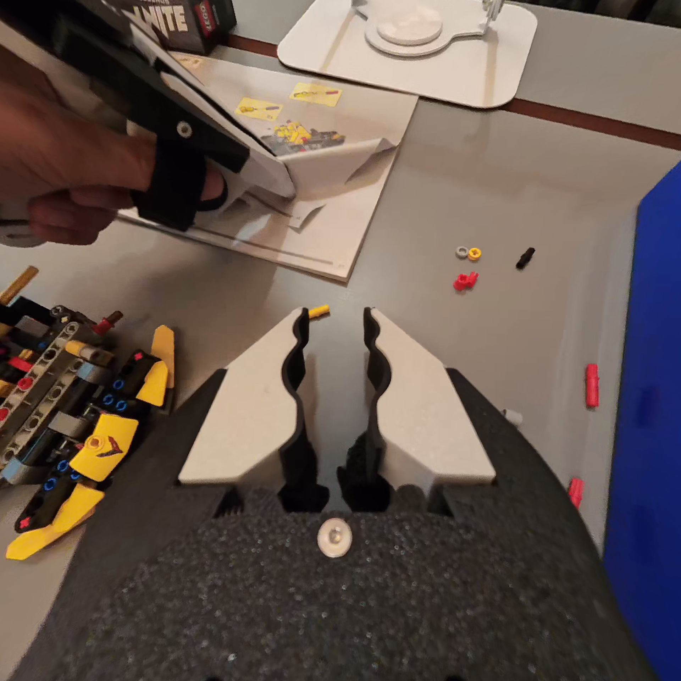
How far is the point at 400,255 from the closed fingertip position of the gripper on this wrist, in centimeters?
7.3

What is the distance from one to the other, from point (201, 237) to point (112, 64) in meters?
0.113

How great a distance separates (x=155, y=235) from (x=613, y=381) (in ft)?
1.003

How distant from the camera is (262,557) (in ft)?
0.155

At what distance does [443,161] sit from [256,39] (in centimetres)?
24.2

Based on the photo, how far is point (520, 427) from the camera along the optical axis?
0.500ft

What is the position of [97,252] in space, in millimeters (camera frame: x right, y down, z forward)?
(-171, -62, 201)

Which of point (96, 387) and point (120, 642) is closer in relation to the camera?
point (120, 642)

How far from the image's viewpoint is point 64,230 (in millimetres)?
145

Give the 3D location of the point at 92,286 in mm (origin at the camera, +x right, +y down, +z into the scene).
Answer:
(-166, -36, 191)

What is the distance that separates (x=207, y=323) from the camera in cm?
17.9

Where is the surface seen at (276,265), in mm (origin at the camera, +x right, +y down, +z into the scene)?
(-43, -51, 194)

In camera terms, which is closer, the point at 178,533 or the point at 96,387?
the point at 178,533

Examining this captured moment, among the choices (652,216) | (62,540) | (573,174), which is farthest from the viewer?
(573,174)

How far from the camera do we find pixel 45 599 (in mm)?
131

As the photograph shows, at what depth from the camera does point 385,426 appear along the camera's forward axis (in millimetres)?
74

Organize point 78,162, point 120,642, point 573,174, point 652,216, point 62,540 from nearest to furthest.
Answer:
point 120,642
point 78,162
point 62,540
point 652,216
point 573,174

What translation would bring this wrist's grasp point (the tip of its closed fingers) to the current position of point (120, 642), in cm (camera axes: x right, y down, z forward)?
(-2.9, 5.6, -11.3)

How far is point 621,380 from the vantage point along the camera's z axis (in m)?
0.158

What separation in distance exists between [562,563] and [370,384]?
0.382 ft

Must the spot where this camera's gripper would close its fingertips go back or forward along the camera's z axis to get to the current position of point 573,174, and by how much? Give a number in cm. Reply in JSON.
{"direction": "forward", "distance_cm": 6.3}

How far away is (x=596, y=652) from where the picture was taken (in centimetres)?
3.8

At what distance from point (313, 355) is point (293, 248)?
7.8 centimetres

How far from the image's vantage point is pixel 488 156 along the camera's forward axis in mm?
224

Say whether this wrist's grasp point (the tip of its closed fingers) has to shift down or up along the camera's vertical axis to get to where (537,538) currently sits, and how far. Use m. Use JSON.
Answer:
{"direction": "down", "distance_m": 0.052}

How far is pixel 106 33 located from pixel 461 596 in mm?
178

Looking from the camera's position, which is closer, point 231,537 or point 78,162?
point 231,537
